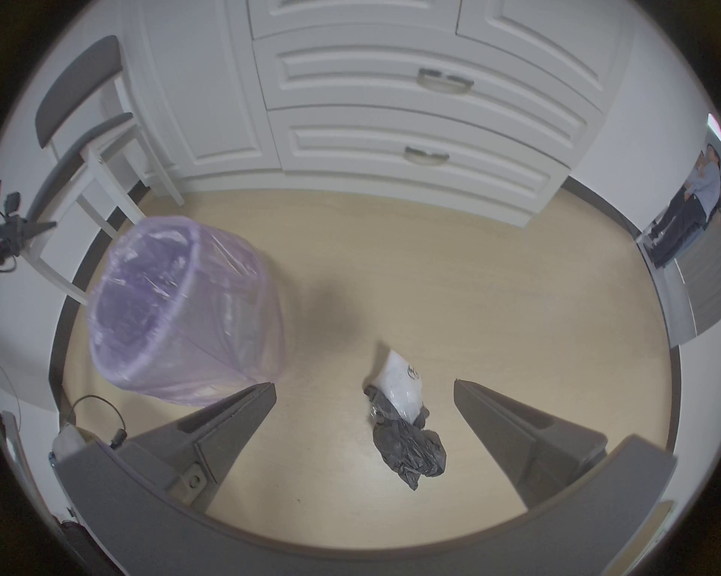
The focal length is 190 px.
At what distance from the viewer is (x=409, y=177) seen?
1.555ft

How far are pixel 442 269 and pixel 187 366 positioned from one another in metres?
0.494

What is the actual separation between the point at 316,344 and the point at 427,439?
25.1 centimetres

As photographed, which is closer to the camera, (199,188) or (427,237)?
(427,237)

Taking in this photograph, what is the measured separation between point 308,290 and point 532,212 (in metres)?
0.690

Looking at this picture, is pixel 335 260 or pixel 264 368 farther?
pixel 335 260

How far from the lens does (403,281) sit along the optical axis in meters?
0.430

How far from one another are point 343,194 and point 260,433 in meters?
0.640

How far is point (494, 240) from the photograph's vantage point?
0.496 m

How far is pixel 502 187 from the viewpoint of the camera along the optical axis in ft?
1.383

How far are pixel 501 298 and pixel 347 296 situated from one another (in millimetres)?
372

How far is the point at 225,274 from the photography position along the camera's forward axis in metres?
0.197

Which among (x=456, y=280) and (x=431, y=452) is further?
(x=456, y=280)

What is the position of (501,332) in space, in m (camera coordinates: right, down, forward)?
(0.317, 0.098, 0.375)

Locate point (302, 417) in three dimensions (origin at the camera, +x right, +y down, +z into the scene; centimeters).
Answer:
(-10.3, 22.9, 30.0)

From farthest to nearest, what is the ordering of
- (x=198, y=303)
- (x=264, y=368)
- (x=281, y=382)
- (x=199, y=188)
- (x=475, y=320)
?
(x=199, y=188), (x=475, y=320), (x=281, y=382), (x=264, y=368), (x=198, y=303)

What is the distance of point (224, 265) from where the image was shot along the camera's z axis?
0.650 feet

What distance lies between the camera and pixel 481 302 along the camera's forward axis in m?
0.408

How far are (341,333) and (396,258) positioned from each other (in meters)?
0.219

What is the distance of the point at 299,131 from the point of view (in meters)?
0.392

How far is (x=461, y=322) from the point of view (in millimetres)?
387

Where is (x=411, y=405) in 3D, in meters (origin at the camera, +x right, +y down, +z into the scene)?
(0.076, 0.175, 0.259)

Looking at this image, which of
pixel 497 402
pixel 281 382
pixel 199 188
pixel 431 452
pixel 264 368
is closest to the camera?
pixel 497 402
